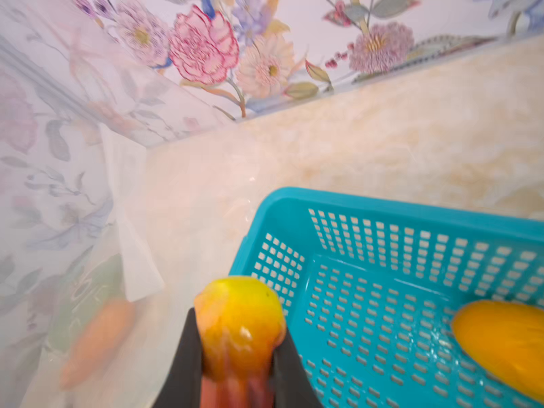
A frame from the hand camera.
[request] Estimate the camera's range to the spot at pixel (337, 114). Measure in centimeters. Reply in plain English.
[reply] Along the camera's viewing axis, the spot at pixel (337, 114) is 39.8 cm out.
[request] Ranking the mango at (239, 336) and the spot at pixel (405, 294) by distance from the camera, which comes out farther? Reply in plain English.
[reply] Looking at the mango at (239, 336) and the spot at pixel (405, 294), the one further back is the spot at pixel (405, 294).
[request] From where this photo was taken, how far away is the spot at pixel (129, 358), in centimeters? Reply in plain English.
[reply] From where the picture was taken, the spot at pixel (129, 358) is about 37.9 cm away.
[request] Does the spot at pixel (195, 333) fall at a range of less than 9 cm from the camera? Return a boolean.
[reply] true
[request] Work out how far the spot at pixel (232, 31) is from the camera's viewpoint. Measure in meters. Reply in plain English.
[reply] The spot at pixel (232, 31) is at a depth of 0.376 m.
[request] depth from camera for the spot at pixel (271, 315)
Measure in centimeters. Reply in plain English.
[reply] From where the picture was taken, the spot at pixel (271, 315) is about 7.5 cm away.
